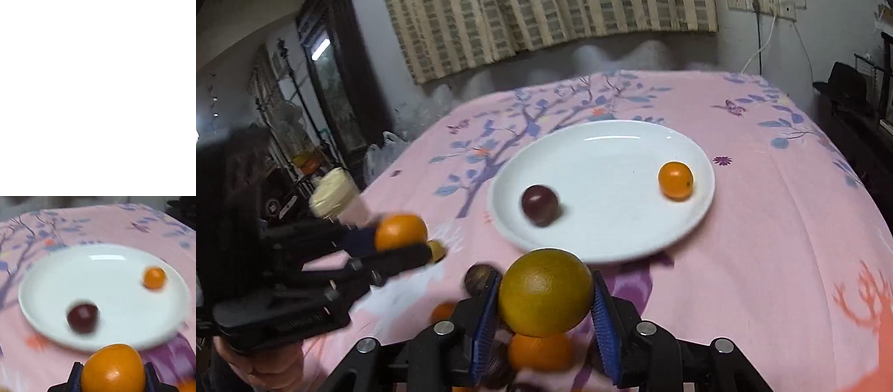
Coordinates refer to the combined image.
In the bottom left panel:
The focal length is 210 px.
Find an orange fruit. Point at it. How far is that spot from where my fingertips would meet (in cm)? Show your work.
Where the fingertips would meet: pixel (112, 372), depth ≈ 13.1 cm
Orange fruit: pixel (113, 378), depth ≈ 9.8 cm
Ahead = object depth - fingertip depth = 9.8 - 13.1 = -3.3 cm
Right of the fingertips ≈ 0.1 cm
Down from the fingertips ≈ -0.5 cm
Total distance = √(ahead² + right² + down²) = √((-3.3)² + 0.1² + (-0.5)²) = 3.3 cm
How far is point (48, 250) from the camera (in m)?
0.43
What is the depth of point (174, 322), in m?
0.27
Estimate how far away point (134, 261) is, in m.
0.39
